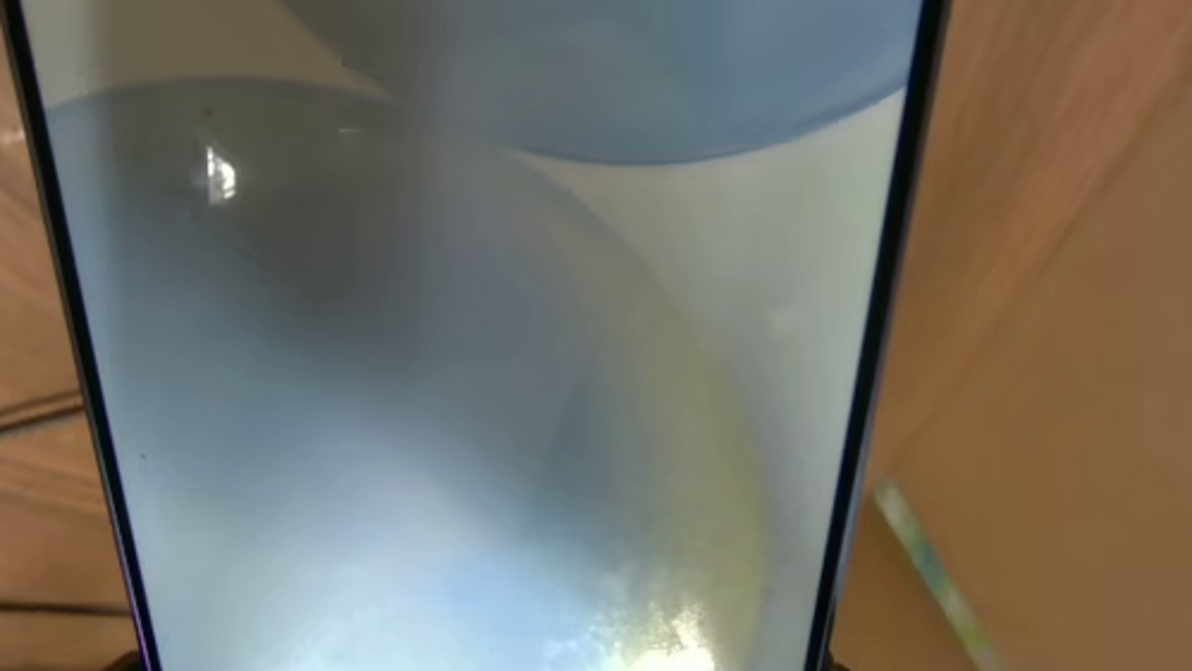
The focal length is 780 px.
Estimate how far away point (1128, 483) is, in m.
0.548
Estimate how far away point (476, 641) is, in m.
0.083
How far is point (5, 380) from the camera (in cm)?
26.9
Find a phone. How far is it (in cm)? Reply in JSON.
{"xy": [476, 230], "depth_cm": 6.7}
